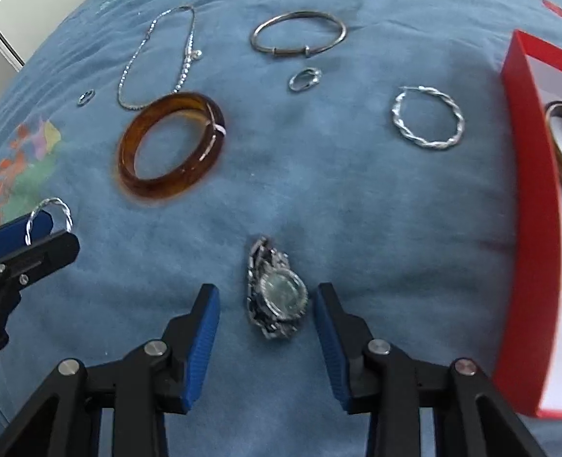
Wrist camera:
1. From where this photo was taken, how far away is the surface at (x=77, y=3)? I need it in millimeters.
Around 733 mm
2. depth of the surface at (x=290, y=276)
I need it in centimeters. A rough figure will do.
Around 12 cm
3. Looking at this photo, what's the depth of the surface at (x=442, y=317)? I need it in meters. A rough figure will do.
Around 0.10 m
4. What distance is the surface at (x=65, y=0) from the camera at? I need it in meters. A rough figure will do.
Around 0.67 m
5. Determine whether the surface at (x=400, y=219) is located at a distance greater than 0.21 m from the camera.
No
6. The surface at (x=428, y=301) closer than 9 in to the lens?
Yes
